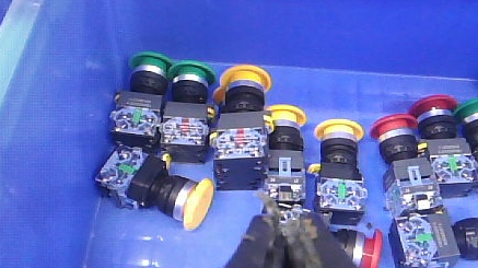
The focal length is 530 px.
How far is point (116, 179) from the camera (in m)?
0.37
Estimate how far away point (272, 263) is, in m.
0.10
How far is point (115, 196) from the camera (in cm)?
37.5
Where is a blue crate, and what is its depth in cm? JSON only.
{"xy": [381, 0], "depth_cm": 41.0}
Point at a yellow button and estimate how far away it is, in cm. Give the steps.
Location: (198, 202)
Edges: (185, 229), (209, 180)
Apparent span = sqrt((209 - 185)^2 + (229 - 180)^2) = 55 px
True span: about 3.7 cm
Depth = focal length * true span / apparent span = 530 * 3.7 / 55 = 35.7 cm
